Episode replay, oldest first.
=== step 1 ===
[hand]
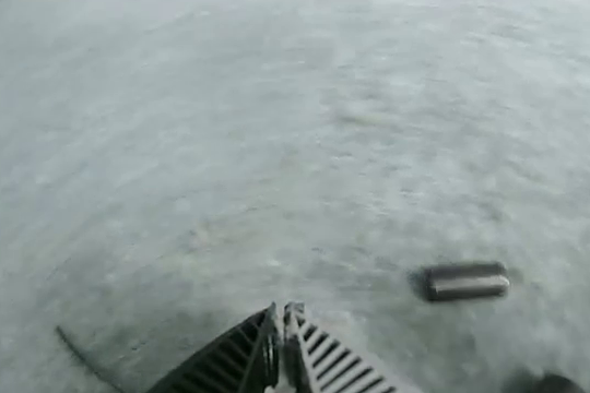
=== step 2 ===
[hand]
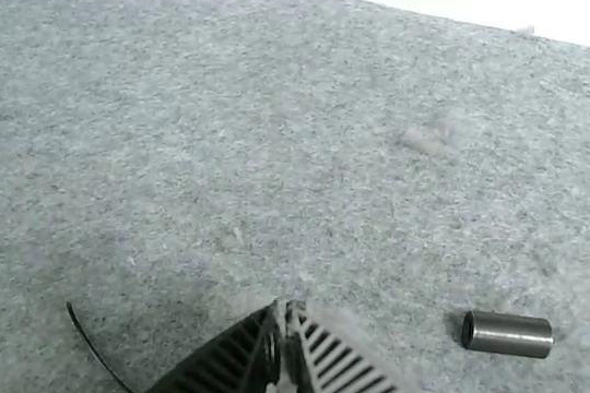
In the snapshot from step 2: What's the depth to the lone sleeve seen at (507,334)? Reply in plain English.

213 millimetres.

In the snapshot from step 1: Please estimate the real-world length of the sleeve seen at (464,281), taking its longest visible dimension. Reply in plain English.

Maybe 41 millimetres.

